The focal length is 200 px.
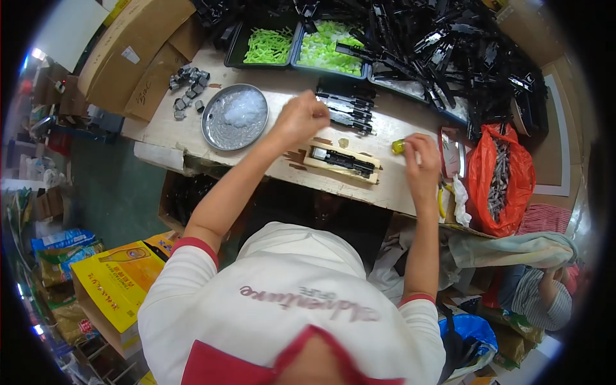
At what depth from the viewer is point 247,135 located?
14.99 inches

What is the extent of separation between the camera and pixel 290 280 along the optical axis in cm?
22.7

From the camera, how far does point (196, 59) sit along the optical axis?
0.396 meters

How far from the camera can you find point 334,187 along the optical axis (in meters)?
0.371

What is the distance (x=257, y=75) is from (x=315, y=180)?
0.893 feet

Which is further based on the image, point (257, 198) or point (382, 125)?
point (257, 198)

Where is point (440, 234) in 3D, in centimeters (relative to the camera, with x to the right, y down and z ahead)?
(56.6, 19.6, 64.2)

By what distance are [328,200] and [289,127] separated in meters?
0.379

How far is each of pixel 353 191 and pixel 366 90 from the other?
0.213 metres

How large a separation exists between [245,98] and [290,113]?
0.166 m

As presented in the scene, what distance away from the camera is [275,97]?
0.377m

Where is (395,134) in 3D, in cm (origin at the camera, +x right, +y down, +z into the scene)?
(19.5, -10.8, 36.8)

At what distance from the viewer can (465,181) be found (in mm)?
350

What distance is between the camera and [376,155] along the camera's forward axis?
1.217 feet

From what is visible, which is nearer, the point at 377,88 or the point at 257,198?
the point at 377,88

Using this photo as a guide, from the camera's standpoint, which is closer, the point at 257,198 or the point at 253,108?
the point at 253,108

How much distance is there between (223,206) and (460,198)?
0.457 m

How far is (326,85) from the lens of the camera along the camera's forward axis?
1.173 ft

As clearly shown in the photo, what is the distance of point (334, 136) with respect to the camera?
1.234ft

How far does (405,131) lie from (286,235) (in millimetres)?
335

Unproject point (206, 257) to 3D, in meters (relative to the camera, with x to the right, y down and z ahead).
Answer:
(-0.126, 0.094, 0.228)
